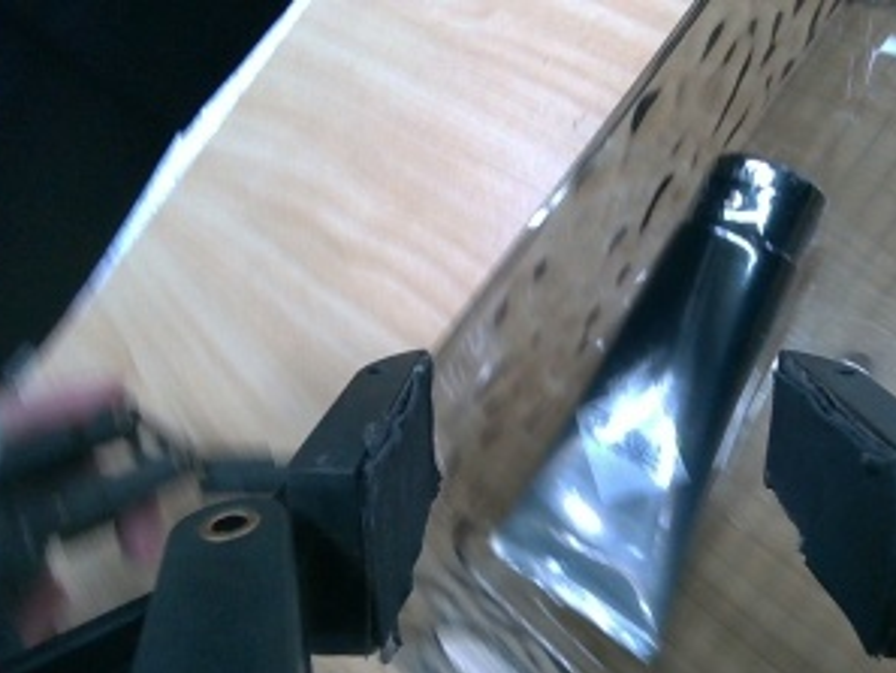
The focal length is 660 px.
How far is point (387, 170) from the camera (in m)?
0.287
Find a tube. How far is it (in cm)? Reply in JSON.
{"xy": [595, 526], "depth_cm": 19.9}
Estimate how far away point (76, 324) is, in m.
0.333
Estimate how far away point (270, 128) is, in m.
0.321
